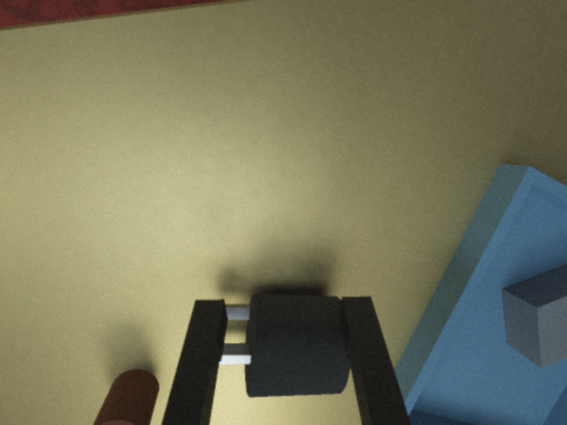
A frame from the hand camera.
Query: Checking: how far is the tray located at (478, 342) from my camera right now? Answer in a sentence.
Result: Measured from the camera, the tray located at (478, 342) is 19.2 centimeters away.
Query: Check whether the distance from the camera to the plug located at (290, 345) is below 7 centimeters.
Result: No.
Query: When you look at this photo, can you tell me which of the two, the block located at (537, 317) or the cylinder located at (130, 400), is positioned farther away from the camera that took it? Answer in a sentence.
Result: Of the block located at (537, 317) and the cylinder located at (130, 400), the one with the larger depth is the block.
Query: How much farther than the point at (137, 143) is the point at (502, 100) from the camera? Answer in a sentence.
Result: Subtracting the depth of the point at (137, 143) from that of the point at (502, 100) gives 2.8 centimeters.
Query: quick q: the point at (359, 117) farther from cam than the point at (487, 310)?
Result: No.
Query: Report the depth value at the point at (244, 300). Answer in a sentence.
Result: The range from the camera to the point at (244, 300) is 16.0 centimeters.
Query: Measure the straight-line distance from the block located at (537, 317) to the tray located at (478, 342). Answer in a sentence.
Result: The estimated distance from the tray located at (478, 342) to the block located at (537, 317) is 3.9 centimeters.
